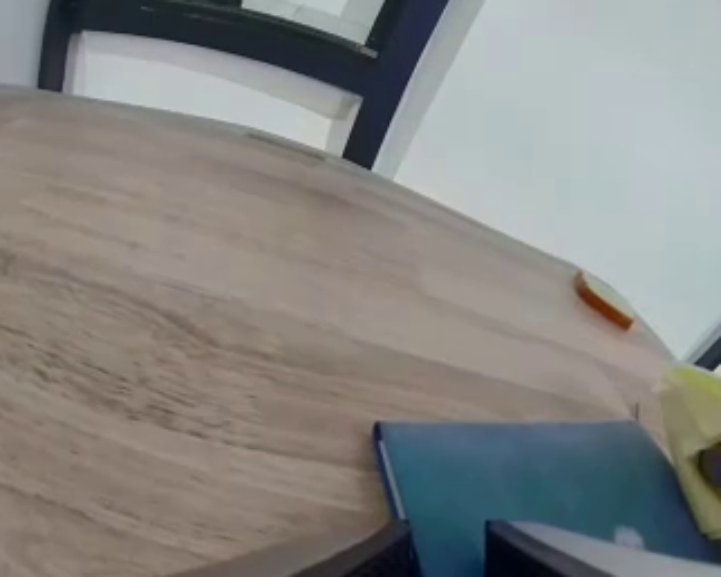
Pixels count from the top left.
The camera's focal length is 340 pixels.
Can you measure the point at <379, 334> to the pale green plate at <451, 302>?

This photo doesn't show any pale green plate.

